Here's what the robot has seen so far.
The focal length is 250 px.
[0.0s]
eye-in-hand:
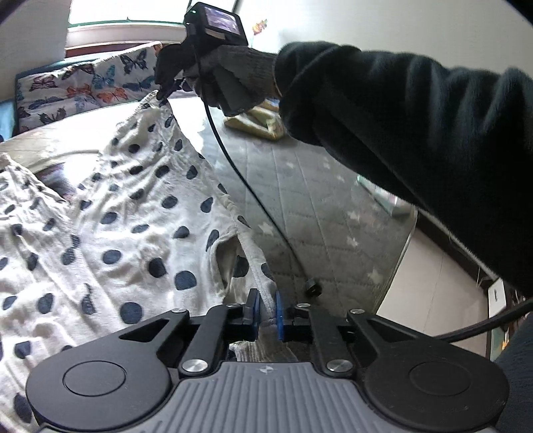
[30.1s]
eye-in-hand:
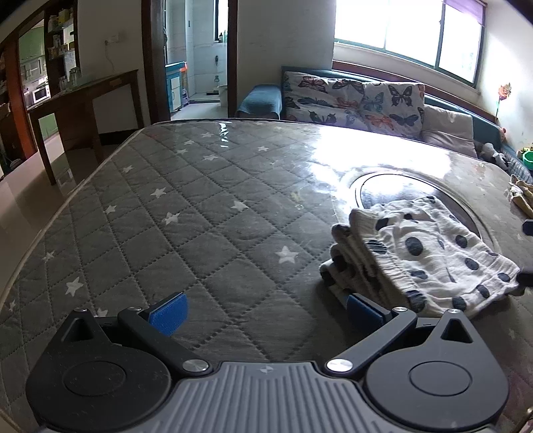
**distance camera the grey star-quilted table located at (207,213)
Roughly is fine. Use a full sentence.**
The depth of the grey star-quilted table located at (207,213) is 30 cm.

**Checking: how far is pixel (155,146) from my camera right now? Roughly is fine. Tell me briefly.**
Pixel (155,146) appears at a camera distance of 45 cm.

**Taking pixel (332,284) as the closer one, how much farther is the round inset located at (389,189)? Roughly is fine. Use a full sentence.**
With pixel (332,284) set to zero depth, the round inset located at (389,189) sits at 14 cm.

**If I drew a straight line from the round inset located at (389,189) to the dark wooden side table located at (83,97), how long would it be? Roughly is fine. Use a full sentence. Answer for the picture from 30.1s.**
Taking depth into account, the round inset located at (389,189) and the dark wooden side table located at (83,97) are 194 cm apart.

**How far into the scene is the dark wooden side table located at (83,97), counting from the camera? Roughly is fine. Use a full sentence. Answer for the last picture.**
The camera sees the dark wooden side table located at (83,97) at a depth of 117 cm.

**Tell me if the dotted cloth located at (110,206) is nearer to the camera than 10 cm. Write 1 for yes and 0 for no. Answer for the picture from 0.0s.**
0

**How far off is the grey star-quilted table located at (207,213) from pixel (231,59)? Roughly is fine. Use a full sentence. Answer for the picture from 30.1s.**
The distance separating pixel (231,59) and the grey star-quilted table located at (207,213) is roughly 194 cm.

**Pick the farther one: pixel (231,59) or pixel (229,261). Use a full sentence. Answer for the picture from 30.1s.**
Of pixel (231,59) and pixel (229,261), the camera is farther from pixel (231,59).

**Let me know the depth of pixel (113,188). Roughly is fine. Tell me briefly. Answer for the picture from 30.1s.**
Pixel (113,188) appears at a camera distance of 34 cm.

